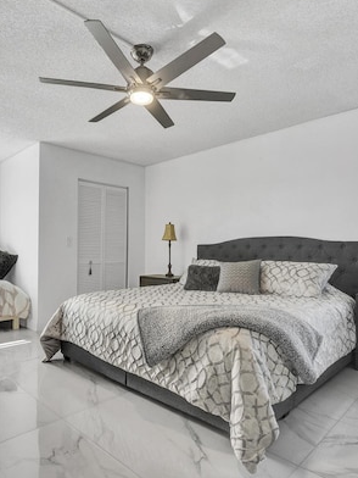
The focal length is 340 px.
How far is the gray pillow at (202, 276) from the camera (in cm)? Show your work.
Edges: (186, 277), (219, 277)
Actual span: about 36.7 cm
Span in pixels = 219 - 186 = 33 px
Distance = focal length * actual span / span in pixels = 340 * 36.7 / 33 = 378.1 cm
